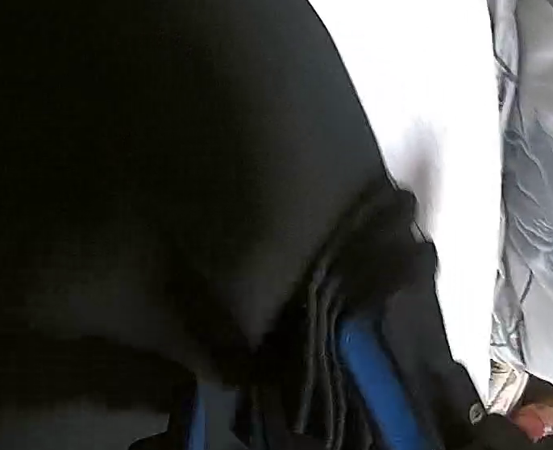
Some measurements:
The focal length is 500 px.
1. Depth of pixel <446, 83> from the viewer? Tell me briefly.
The photo places pixel <446, 83> at a depth of 27.5 centimeters.
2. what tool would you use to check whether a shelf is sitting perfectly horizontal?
a spirit level
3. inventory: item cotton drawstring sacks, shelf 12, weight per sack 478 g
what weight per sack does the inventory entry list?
the entry lists a weight of 478 g per sack.
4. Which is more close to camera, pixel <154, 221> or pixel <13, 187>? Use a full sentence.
Of pixel <154, 221> and pixel <13, 187>, the one in front from the camera's view is pixel <13, 187>.
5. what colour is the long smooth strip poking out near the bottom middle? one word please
blue
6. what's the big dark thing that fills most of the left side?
it looks like a piece of black fabric, maybe clothing or a bag.
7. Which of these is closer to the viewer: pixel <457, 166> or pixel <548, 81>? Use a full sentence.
Of pixel <457, 166> and pixel <548, 81>, the one in front from the camera's view is pixel <457, 166>.
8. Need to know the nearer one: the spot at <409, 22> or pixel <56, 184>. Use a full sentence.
For the spot at <409, 22> versus pixel <56, 184>, closer to the camera is pixel <56, 184>.
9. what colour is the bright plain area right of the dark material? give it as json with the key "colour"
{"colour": "white"}
